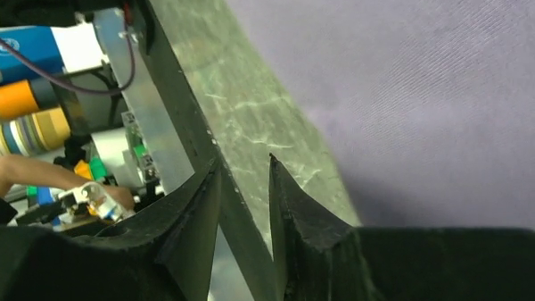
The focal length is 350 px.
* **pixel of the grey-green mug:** grey-green mug not found
